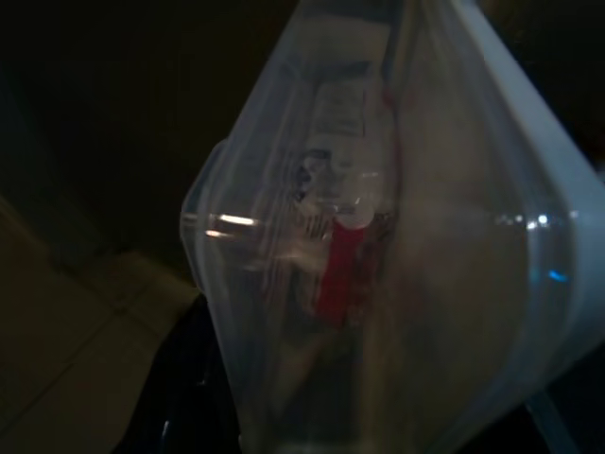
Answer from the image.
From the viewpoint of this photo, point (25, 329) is 88 centimetres away.
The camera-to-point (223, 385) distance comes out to 7 centimetres.
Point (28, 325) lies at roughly 88 centimetres from the camera.
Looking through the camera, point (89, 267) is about 94 centimetres away.
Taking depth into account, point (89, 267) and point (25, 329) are 19 centimetres apart.
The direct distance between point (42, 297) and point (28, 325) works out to 7 centimetres.
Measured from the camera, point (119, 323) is 89 centimetres away.
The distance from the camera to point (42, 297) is 91 centimetres.
